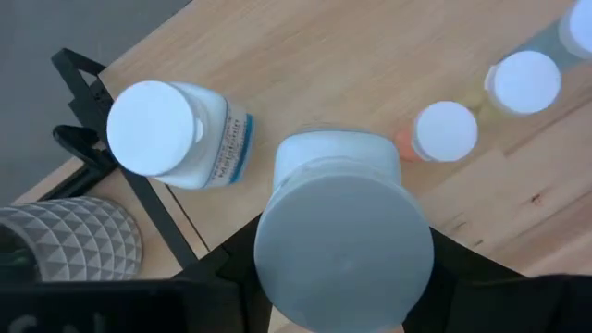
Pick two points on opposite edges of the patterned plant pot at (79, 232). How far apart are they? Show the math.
Physical size ≈ 12.1 cm
Endpoints: (24, 240), (140, 237)
Size in the image = √((140 - 24)² + (240 - 237)²) = 116 px
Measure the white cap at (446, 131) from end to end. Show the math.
Physical size ≈ 2.7 cm
Endpoints: (413, 131), (477, 131)
Size in the image = 477 - 413 = 64 px
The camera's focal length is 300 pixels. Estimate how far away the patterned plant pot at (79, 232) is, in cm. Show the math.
Depth = focal length × physical size / size in the image = 300 × 12.1 / 116 = 31.3 cm
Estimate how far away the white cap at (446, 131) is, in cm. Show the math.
Depth = focal length × physical size / size in the image = 300 × 2.7 / 64 = 12.7 cm
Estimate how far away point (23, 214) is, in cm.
26.3
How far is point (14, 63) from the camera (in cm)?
123.7
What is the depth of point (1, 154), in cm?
123.0
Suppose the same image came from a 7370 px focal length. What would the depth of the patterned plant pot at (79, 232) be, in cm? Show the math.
Depth = focal length × physical size / size in the image = 7370 × 12.1 / 116 = 768.8 cm
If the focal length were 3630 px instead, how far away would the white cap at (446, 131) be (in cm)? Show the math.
Depth = focal length × physical size / size in the image = 3630 × 2.7 / 64 = 153.1 cm
